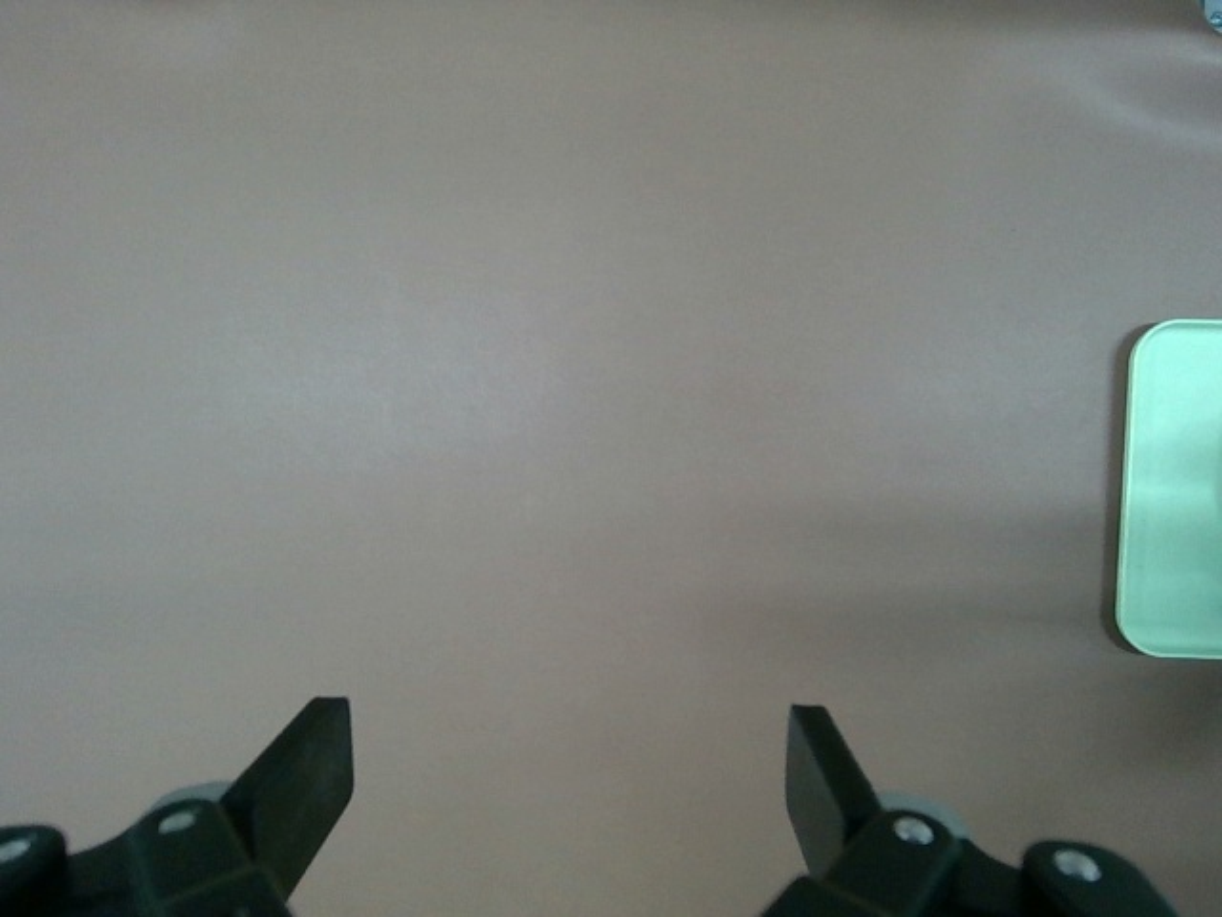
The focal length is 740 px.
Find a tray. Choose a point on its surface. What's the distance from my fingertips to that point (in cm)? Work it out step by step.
Where the fingertips would meet: at (570, 746), depth ≈ 16.4 cm
Tray: at (1175, 488), depth ≈ 57.9 cm
Forward = object depth - fingertip depth = 57.9 - 16.4 = 41.5 cm
Right of the fingertips ≈ 45.1 cm
Down from the fingertips ≈ -4.5 cm
Total distance = sqrt(forward^2 + right^2 + down^2) = sqrt(41.5^2 + 45.1^2 + (-4.5)^2) = 61.5 cm
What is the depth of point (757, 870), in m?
0.606
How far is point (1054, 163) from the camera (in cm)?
58.3
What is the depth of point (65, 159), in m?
0.616
